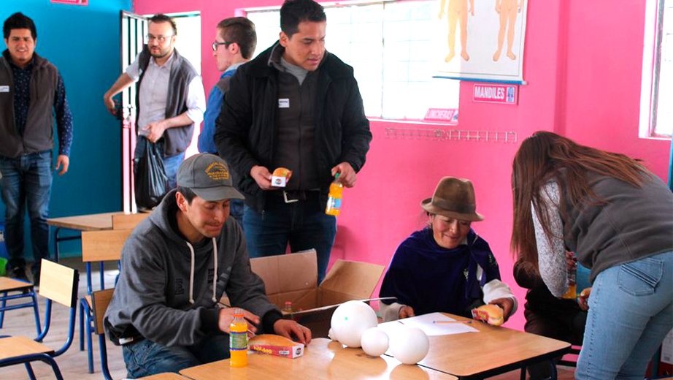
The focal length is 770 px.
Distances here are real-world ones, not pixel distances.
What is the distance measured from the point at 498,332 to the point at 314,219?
4.00 feet

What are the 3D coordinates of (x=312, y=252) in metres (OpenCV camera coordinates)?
(-0.11, 0.29, 3.56)

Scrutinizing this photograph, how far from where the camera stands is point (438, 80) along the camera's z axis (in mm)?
5191

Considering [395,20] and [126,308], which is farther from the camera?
[395,20]

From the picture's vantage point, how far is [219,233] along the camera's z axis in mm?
2809

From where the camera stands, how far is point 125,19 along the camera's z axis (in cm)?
701

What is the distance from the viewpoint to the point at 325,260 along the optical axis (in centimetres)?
382

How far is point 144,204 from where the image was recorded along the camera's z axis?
19.4 ft

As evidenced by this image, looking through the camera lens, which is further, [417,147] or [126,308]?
[417,147]

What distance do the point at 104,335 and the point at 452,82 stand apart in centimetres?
310

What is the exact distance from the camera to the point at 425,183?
5145mm

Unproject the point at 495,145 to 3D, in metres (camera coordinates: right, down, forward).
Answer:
(0.97, -0.27, 4.70)

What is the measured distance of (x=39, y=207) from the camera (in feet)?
20.1

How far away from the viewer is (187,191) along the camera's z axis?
9.00 ft

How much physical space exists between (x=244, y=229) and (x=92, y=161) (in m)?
4.27

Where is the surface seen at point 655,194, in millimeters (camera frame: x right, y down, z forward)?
(1055, 16, 2561)

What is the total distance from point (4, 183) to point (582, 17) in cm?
441

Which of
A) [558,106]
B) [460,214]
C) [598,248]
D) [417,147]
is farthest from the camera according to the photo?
[417,147]

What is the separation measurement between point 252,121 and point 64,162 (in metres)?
3.05

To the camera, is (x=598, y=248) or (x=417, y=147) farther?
(x=417, y=147)

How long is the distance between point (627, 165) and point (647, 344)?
0.61 m

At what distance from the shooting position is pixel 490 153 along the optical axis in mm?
4734

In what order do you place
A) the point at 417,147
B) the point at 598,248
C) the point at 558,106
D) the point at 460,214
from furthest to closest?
1. the point at 417,147
2. the point at 558,106
3. the point at 460,214
4. the point at 598,248
